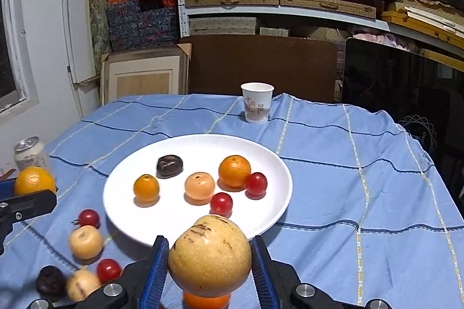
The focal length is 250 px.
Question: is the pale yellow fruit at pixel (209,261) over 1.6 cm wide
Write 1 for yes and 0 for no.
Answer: 1

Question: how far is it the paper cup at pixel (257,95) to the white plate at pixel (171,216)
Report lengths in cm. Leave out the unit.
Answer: 33.7

